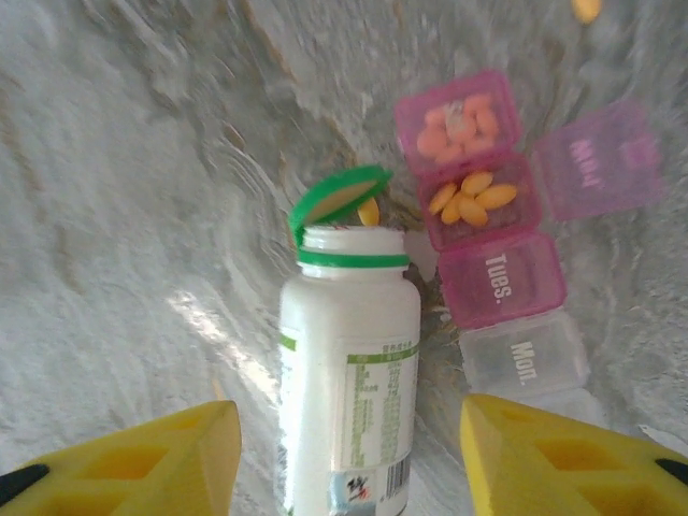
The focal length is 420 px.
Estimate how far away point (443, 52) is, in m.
0.165
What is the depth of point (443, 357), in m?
0.174
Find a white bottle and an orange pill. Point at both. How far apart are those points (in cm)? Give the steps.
White bottle: at (349, 312), depth ≈ 13.0 cm
Orange pill: at (431, 144), depth ≈ 14.9 cm
Offset in the image plane ≈ 6.4 cm
Depth offset = 14.9 - 13.0 = 1.9 cm
Total distance = sqrt(offset in the image plane^2 + depth offset^2) = sqrt(6.4^2 + 1.9^2) = 6.7 cm
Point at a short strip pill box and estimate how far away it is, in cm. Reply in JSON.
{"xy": [596, 166], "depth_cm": 11.5}
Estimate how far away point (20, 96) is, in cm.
20.1
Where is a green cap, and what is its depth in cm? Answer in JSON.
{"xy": [345, 190], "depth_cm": 14.4}
